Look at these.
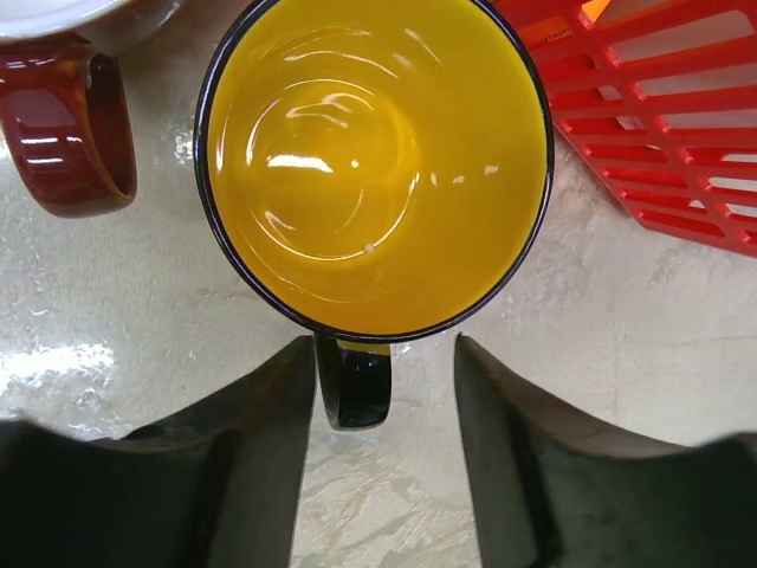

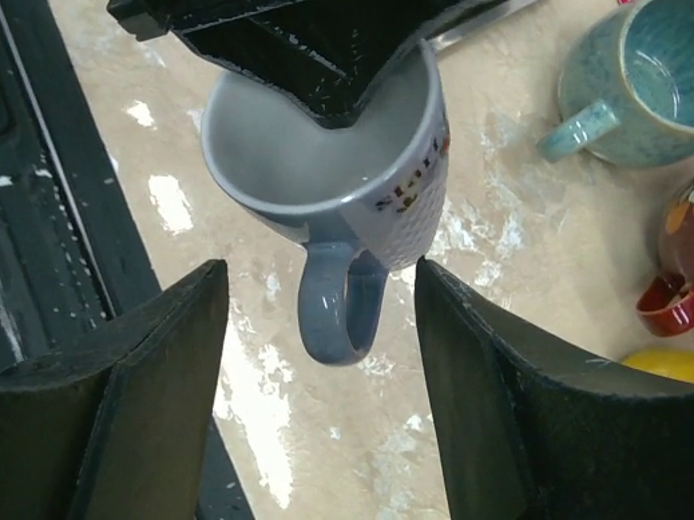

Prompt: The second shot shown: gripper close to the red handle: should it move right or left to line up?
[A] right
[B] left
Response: [A] right

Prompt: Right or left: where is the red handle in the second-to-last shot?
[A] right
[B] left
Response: [B] left

